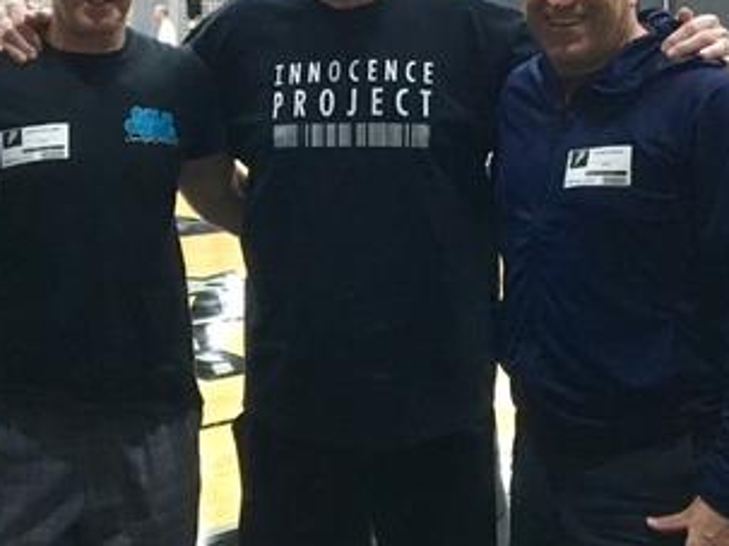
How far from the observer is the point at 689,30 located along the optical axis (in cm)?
244

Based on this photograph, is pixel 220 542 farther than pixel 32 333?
Yes

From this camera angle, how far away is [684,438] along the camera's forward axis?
2393mm

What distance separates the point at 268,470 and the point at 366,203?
593mm

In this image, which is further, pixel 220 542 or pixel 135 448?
pixel 220 542

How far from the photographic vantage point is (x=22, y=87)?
8.43 ft

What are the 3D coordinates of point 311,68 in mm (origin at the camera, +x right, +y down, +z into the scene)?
(-105, -407, 2806)

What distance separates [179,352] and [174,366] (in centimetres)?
3

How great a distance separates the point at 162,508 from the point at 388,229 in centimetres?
69

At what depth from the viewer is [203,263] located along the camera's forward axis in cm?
974

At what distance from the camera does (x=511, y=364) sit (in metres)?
2.59

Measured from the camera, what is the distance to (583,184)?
2.39 meters

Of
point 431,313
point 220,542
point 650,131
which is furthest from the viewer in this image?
point 220,542

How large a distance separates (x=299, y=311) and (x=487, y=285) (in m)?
0.39

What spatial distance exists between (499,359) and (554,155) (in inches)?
18.6

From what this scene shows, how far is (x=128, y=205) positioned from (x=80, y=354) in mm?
285

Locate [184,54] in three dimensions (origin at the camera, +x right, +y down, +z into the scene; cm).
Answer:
(-36, -43, 278)

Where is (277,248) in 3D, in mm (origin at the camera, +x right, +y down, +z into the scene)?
(-173, -48, 2829)

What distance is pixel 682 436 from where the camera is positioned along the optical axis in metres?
2.39

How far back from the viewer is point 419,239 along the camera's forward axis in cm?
279

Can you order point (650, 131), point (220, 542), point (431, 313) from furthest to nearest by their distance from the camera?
1. point (220, 542)
2. point (431, 313)
3. point (650, 131)

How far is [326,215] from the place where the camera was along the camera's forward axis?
279 cm

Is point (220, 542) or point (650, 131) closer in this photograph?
point (650, 131)
